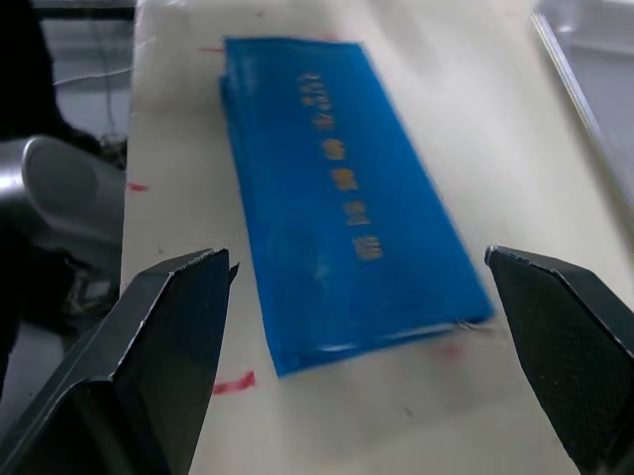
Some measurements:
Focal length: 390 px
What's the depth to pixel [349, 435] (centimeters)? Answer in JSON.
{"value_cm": 13.3}

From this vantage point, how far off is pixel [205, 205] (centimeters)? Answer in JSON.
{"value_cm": 17.5}

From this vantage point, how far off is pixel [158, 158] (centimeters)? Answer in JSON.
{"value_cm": 18.7}

